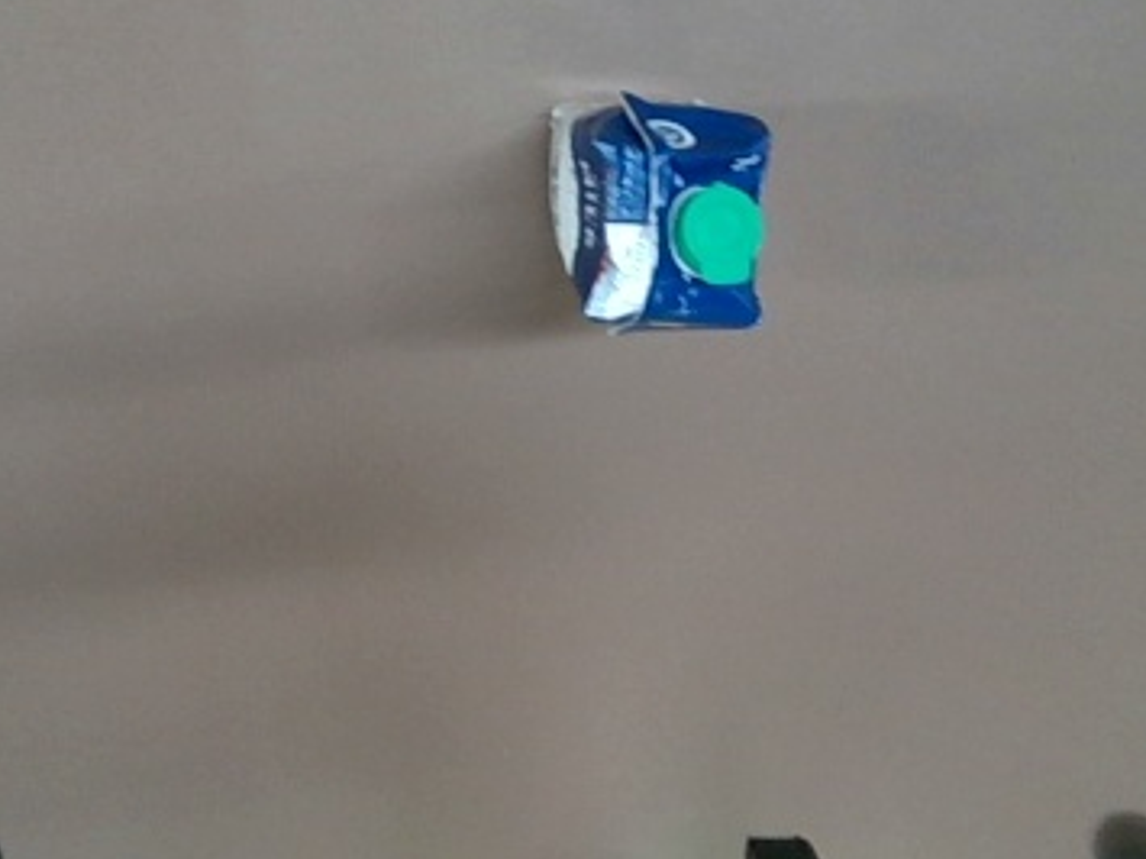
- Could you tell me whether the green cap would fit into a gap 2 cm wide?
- no
